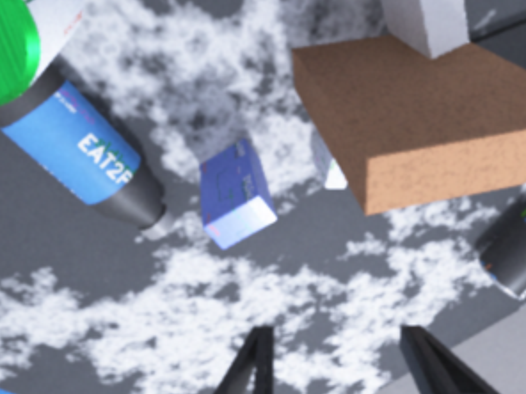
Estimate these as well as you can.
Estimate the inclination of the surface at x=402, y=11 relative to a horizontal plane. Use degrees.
90
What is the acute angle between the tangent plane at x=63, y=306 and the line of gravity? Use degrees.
90
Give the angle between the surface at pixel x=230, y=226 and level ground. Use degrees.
1
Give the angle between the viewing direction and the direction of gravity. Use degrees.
37
